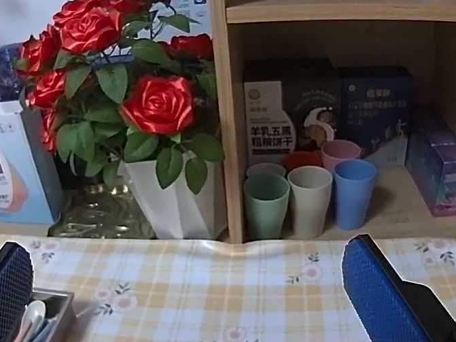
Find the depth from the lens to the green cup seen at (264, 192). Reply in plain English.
The estimated depth of the green cup seen at (264, 192) from the camera is 65.1 centimetres.

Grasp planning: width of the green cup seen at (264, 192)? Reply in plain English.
The green cup seen at (264, 192) is approximately 6.5 centimetres in width.

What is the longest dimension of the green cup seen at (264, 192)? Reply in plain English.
End to end, the green cup seen at (264, 192) spans about 10.3 centimetres.

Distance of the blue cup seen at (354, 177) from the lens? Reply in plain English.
Relative to the camera, the blue cup seen at (354, 177) sits at a depth of 66.3 centimetres.

